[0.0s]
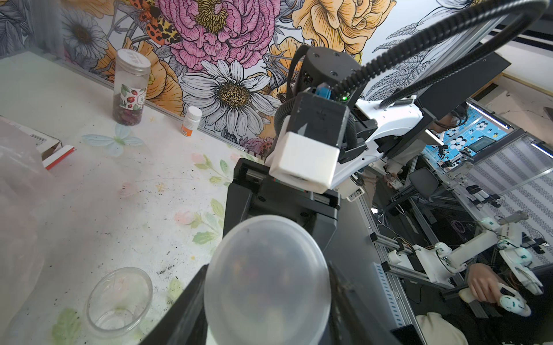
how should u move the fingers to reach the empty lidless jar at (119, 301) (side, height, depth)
Move 14.6 cm to the left, 10.6 cm down and 5.0 cm forward.
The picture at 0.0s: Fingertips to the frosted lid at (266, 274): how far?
Around 1.5 cm to the frosted lid at (266, 274).
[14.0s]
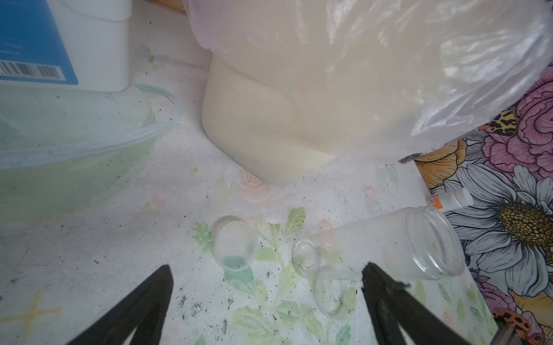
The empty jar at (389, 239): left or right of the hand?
Right!
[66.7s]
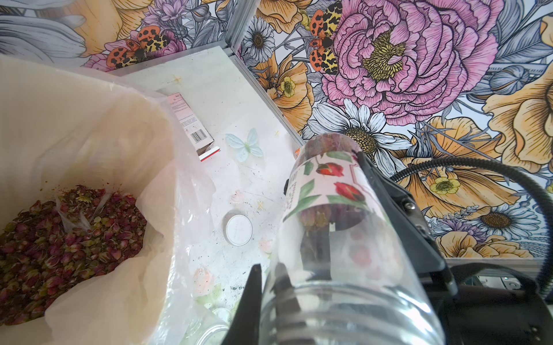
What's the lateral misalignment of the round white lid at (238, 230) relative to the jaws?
7.3 cm to the left.
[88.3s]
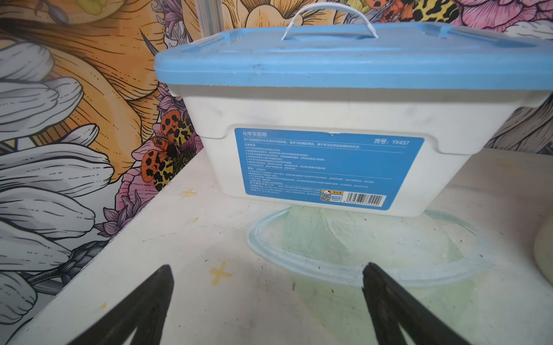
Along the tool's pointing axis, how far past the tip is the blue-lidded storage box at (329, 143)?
11.4 cm.
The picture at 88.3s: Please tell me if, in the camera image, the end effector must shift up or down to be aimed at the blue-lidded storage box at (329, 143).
Direction: up.
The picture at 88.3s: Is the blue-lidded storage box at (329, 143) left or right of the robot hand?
Right for the blue-lidded storage box at (329, 143).
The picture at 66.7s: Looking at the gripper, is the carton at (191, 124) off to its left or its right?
The carton at (191, 124)? left.
